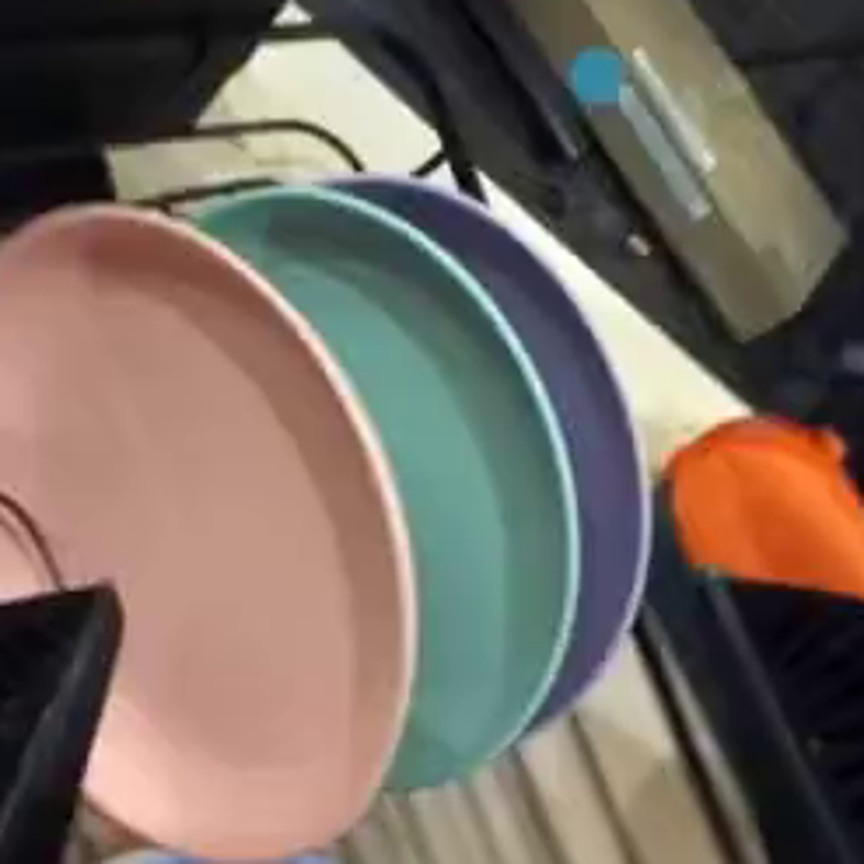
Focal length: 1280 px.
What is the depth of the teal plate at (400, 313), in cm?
34.1
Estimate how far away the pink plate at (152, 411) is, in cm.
32.1
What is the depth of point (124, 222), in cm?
30.9
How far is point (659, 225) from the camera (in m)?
1.90
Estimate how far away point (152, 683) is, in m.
0.37
